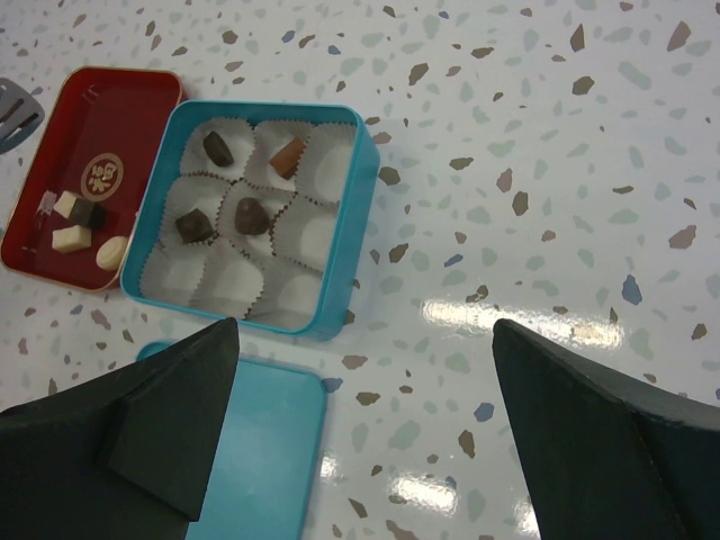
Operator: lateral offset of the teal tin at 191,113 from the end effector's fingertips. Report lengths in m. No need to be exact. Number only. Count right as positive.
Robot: -0.16
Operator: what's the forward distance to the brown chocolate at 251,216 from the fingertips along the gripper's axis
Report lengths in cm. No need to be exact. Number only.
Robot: 21
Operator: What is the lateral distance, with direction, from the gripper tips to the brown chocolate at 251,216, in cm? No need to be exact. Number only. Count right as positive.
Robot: -10
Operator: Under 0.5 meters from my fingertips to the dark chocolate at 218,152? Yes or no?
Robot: Yes.
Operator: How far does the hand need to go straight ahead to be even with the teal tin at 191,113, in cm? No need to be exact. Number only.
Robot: 29
